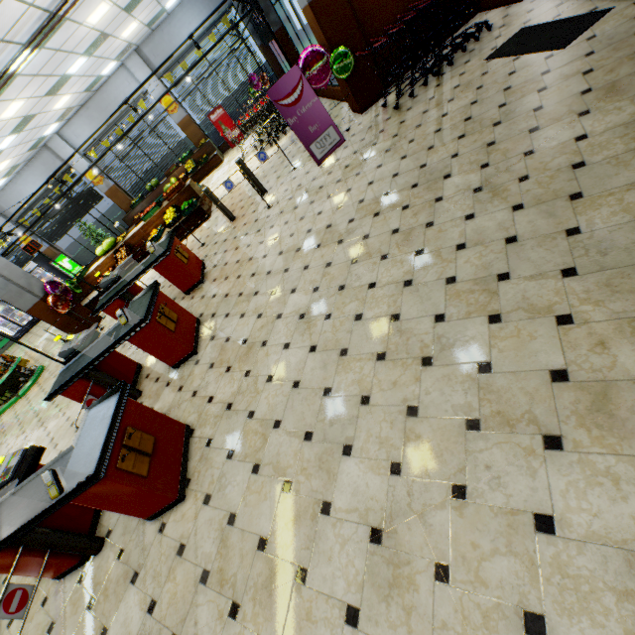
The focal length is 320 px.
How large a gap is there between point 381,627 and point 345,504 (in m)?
0.68

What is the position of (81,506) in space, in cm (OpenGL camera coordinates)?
(-281, -226, -379)

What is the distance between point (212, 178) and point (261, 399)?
43.1 ft

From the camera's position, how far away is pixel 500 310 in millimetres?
2562

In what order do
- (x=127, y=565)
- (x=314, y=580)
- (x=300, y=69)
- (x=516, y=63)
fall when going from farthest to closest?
(x=300, y=69) > (x=516, y=63) > (x=127, y=565) > (x=314, y=580)

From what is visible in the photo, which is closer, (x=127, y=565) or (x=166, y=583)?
(x=166, y=583)

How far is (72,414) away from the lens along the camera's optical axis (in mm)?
6566

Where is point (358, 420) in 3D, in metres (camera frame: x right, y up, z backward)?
(0.35, -0.87, -2.70)

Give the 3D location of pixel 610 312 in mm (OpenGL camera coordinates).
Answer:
(1948, 36, -2109)

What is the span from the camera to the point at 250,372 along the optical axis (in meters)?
3.96

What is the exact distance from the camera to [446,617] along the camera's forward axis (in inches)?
66.6

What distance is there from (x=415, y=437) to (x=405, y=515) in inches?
20.2

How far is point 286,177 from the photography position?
7938 millimetres

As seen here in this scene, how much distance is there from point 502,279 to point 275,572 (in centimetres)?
293

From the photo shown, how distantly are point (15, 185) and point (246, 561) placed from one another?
20448 mm

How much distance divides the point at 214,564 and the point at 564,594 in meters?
2.45

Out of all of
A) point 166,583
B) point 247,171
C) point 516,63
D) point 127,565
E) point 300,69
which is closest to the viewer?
point 166,583

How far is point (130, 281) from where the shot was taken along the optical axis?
632 cm

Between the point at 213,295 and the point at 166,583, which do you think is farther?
the point at 213,295

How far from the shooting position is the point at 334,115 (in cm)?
877

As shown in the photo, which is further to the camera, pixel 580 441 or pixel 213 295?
pixel 213 295

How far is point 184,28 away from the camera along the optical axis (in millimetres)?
13359

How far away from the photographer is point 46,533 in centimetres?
323
